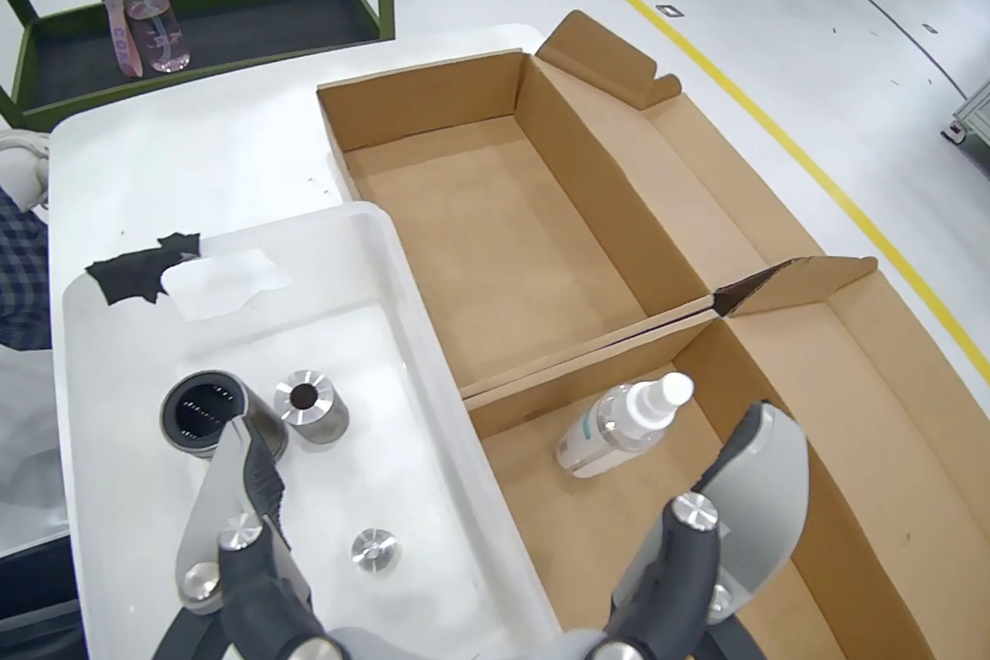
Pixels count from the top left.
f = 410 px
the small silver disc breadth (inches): 1.0
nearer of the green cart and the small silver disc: small silver disc
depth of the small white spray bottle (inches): 8.5
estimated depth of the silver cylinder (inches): 10.6
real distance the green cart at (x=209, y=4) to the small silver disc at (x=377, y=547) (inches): 45.8
